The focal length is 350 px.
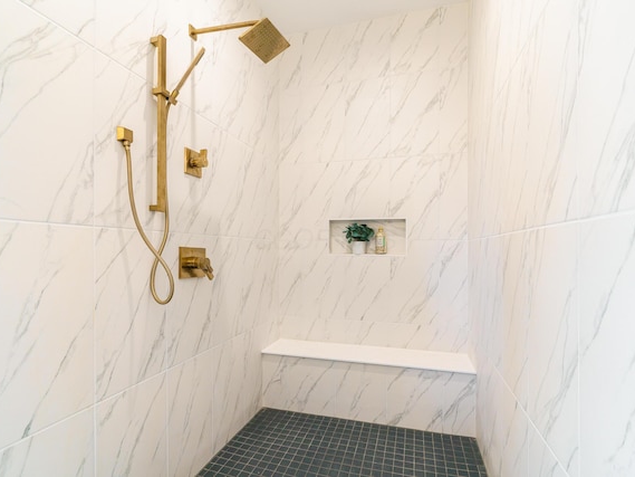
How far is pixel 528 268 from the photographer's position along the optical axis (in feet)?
3.31

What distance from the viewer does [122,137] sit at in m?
1.16

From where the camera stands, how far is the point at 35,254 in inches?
36.4

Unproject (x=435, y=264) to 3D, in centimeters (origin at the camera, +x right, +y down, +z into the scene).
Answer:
(76, 16, 222)

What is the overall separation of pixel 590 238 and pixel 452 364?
1.53 metres

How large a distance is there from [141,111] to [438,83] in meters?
1.81

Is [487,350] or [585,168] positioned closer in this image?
[585,168]

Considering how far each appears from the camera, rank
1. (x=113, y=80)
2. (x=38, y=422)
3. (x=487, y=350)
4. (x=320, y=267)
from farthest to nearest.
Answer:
(x=320, y=267) → (x=487, y=350) → (x=113, y=80) → (x=38, y=422)

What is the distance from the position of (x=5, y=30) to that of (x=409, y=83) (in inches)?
80.9

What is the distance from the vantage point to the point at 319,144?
97.3 inches

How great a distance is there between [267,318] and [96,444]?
125 cm

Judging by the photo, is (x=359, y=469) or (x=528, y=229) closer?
(x=528, y=229)

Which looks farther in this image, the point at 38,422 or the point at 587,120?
the point at 38,422

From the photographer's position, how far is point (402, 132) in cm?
231

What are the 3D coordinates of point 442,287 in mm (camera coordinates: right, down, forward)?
(794, 311, 2200)

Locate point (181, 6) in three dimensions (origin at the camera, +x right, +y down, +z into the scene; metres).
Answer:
(-0.57, -0.97, 1.47)

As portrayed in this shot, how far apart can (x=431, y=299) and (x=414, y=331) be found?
9.0 inches

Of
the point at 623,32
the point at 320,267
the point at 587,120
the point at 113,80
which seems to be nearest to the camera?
the point at 623,32

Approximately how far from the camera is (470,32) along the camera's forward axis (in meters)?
2.11

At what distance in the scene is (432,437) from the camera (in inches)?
74.7

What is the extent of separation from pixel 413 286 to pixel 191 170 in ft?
4.92

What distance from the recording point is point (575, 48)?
73 centimetres

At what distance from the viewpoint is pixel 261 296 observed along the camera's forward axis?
222 centimetres
